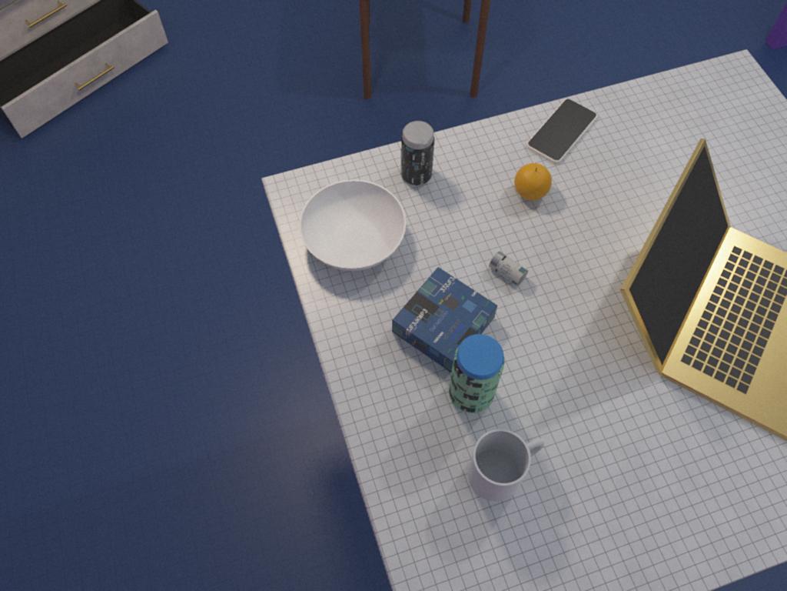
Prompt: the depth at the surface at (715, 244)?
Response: 1.3 m

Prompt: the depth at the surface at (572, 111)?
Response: 1.5 m

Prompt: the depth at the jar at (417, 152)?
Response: 1.3 m

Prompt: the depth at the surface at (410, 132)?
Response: 1.3 m

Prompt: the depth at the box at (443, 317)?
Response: 1.2 m

